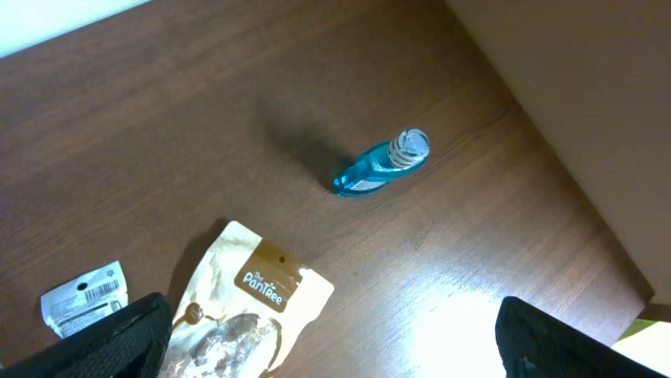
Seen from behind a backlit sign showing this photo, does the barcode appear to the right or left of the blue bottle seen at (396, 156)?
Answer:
Right.
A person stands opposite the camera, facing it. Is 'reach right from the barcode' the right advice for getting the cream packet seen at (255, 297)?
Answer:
No.
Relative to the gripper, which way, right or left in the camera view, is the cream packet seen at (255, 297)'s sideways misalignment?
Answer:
Left.
